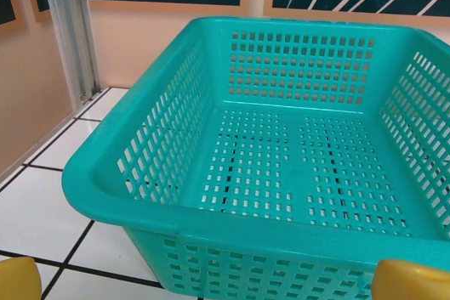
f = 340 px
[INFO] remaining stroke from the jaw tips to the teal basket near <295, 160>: 0.23 m
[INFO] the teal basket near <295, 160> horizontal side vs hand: right
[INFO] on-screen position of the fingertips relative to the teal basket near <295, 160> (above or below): below
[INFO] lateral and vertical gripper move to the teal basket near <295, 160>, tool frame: 0.09 m right / 0.08 m down
